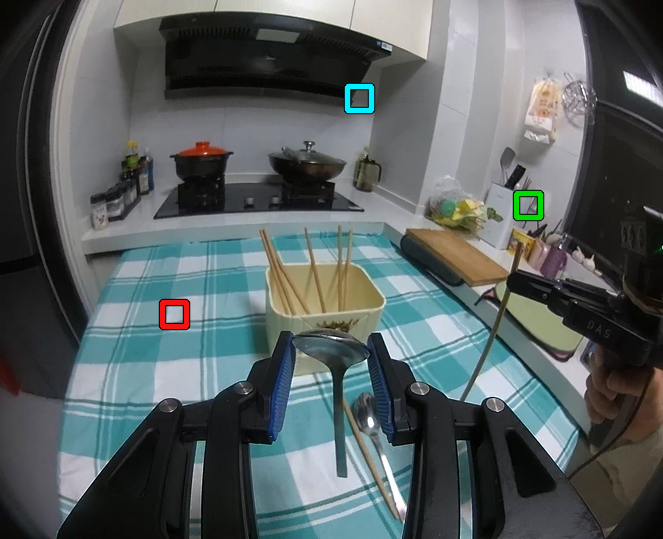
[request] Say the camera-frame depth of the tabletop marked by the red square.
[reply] Maybe 16.5 inches.
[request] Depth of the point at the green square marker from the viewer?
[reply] 30.6 inches from the camera.
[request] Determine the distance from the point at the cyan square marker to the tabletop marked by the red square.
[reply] The distance is about 51.1 inches.
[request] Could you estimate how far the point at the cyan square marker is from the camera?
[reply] About 43.7 inches from the camera.
